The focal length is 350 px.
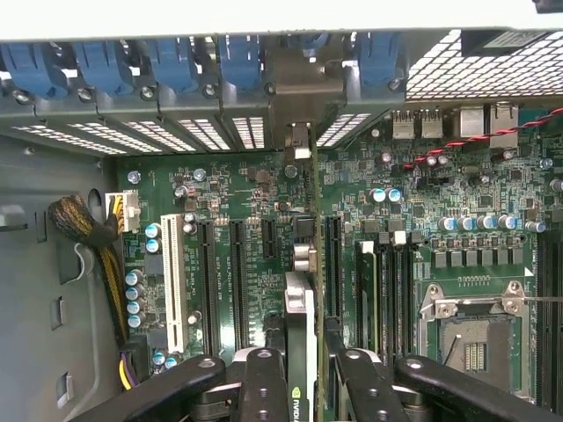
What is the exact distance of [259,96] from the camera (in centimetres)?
11.5

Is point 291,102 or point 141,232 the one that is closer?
point 291,102

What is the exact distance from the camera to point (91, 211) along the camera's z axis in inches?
8.07

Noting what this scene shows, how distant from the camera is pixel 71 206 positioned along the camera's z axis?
0.512ft

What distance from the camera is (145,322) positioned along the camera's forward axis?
0.224m

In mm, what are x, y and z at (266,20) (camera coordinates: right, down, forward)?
(-3, -41, 73)

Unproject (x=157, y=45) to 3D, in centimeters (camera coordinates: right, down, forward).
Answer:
(-3.5, -4.9, 9.8)

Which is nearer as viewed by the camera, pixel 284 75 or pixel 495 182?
pixel 284 75

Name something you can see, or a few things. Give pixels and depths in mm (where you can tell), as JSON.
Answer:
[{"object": "gpu", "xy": [300, 307]}, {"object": "green motherboard", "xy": [246, 202], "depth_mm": 225}, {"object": "open CPU socket", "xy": [474, 338], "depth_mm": 232}]

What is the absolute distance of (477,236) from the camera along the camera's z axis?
0.754ft

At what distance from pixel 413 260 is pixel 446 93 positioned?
0.106 m

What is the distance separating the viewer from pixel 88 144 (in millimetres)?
170

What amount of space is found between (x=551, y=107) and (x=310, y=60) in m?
0.187

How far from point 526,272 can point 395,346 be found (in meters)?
0.102

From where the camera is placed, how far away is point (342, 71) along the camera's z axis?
11.5 cm

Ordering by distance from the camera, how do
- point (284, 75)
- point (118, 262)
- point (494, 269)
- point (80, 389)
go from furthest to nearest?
point (494, 269)
point (118, 262)
point (80, 389)
point (284, 75)

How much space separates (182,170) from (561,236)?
25.0cm

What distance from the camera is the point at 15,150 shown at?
5.54 inches
